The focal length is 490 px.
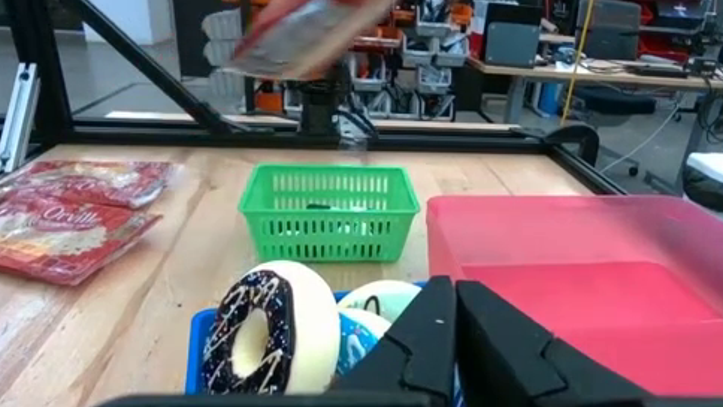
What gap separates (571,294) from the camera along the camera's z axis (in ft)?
1.33

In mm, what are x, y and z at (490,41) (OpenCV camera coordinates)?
(623, -778, 2281)

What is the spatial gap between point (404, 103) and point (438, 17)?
0.50 metres

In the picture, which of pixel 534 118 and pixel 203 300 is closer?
pixel 203 300

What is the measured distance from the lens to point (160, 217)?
478 mm

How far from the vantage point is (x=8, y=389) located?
11.82 inches

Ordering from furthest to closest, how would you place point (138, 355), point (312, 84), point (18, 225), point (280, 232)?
point (312, 84) > point (18, 225) > point (280, 232) > point (138, 355)

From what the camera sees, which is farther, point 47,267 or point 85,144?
point 85,144

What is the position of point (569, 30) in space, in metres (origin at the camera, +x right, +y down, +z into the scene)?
(1.313, -1.086, 2.939)

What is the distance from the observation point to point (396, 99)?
2763 millimetres

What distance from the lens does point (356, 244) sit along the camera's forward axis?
0.43 meters

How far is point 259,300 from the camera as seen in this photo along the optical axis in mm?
232

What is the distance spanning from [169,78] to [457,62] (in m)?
2.06

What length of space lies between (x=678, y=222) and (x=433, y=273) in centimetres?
24.3

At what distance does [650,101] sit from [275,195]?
2873mm

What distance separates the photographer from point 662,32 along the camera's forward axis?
290.3 centimetres

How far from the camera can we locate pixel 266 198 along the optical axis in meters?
0.49

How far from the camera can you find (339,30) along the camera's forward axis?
383mm

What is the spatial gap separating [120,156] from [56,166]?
0.304 feet

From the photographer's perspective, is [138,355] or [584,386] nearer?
[584,386]

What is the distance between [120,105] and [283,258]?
351.5 centimetres

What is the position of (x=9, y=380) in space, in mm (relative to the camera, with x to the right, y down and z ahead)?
(-211, 107, 306)

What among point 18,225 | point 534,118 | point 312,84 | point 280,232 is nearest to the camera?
point 280,232
